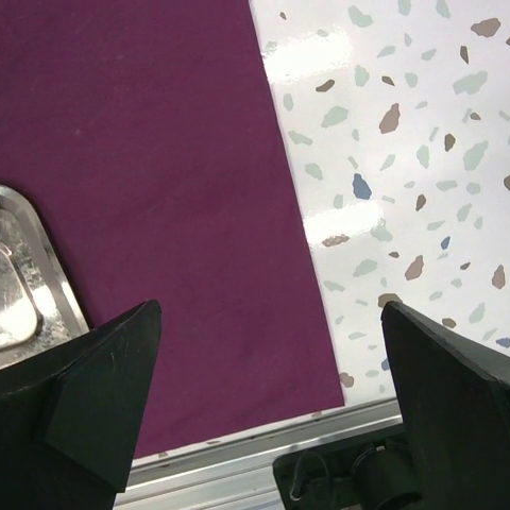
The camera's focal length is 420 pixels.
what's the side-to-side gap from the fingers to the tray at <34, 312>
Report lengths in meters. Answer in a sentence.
The horizontal offset in the image from the tool tip to the tray at <34, 312> is 0.186 meters left.
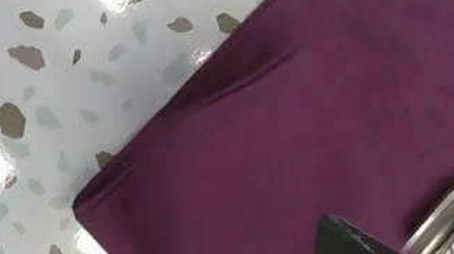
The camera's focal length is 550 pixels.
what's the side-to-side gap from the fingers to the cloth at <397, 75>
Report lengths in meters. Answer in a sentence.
The horizontal offset in the image from the tool tip to the cloth at <397, 75> is 0.140 meters right.
